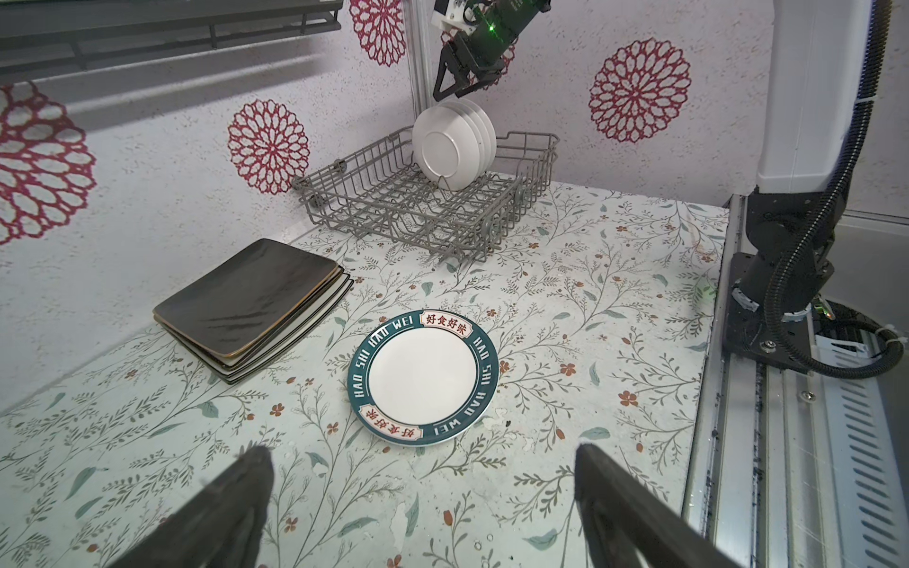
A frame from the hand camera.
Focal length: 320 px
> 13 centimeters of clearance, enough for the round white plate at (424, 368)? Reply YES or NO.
NO
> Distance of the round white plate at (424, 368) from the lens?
40.3 centimeters
